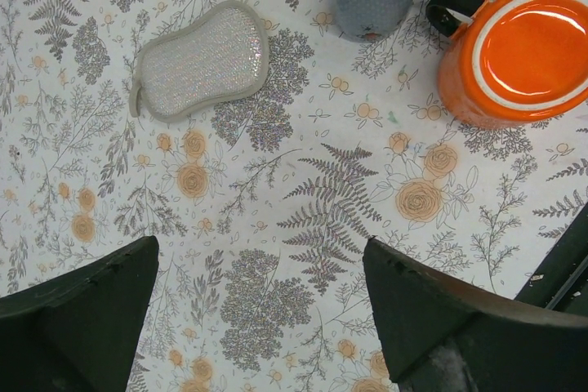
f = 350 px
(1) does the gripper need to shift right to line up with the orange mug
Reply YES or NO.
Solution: YES
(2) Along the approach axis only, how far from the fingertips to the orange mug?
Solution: 12.3 cm
